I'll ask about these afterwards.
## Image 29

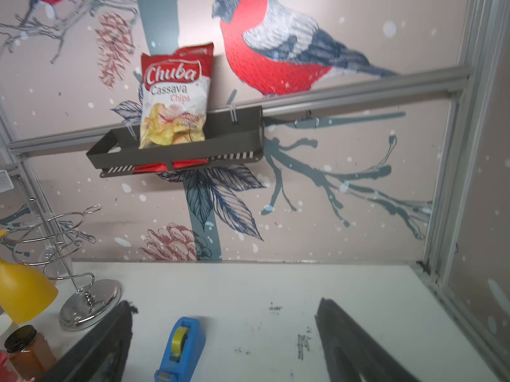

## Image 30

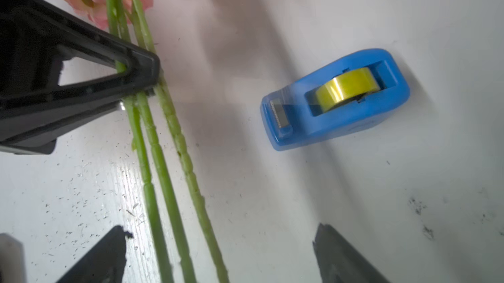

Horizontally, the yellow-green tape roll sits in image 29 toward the left.
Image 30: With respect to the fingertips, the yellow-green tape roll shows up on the right side of the frame.
